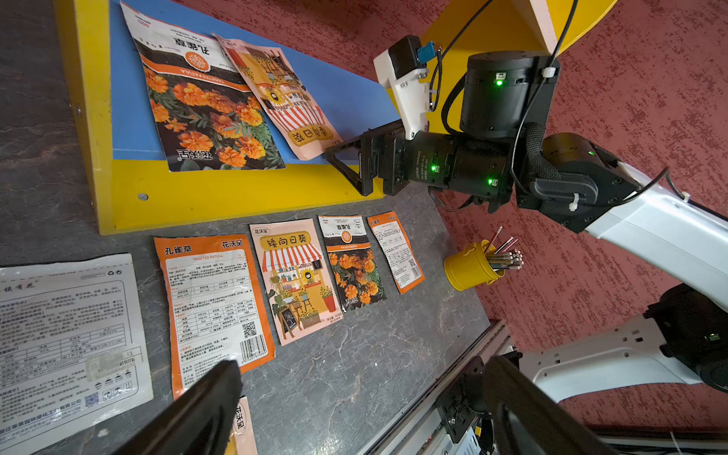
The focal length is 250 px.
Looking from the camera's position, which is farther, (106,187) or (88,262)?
(88,262)

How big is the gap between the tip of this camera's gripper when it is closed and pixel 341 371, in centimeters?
33.3

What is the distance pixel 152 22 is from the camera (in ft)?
0.856

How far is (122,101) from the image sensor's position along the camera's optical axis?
0.212 meters

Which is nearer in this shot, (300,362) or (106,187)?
(106,187)

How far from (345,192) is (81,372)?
435 mm

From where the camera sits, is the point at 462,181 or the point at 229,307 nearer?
the point at 462,181

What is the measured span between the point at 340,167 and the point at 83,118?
22.3 cm

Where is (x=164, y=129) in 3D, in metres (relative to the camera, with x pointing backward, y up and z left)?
(-0.223, 0.079, 0.172)

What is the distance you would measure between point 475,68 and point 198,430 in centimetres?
27.2

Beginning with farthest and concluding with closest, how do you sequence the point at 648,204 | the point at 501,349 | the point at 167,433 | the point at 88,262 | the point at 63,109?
1. the point at 501,349
2. the point at 63,109
3. the point at 88,262
4. the point at 648,204
5. the point at 167,433

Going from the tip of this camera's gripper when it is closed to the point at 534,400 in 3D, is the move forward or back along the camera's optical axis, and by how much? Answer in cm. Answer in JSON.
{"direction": "back", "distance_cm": 2.5}

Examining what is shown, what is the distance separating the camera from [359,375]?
404mm

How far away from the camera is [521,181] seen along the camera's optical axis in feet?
0.789

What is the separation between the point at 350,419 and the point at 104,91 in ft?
1.384

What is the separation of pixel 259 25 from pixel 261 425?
65.1 cm

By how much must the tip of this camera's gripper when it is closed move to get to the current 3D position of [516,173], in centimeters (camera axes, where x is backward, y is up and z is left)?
(-15.1, 9.8, -15.0)

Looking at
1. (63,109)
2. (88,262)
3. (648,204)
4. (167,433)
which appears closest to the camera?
(167,433)

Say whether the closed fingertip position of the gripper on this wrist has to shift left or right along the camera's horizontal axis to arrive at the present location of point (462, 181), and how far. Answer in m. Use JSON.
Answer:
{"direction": "right", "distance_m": 0.105}

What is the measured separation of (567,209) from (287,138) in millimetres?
298

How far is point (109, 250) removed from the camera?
0.278m

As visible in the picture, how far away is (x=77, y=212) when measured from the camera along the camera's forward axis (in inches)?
10.81

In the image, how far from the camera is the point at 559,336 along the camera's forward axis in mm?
678

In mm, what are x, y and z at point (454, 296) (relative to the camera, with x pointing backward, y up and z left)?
(-670, -174, -243)

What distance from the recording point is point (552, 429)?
0.063 m

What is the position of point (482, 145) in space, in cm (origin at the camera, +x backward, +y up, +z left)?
(-25.5, 7.5, -12.0)

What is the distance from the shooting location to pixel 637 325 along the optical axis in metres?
0.322
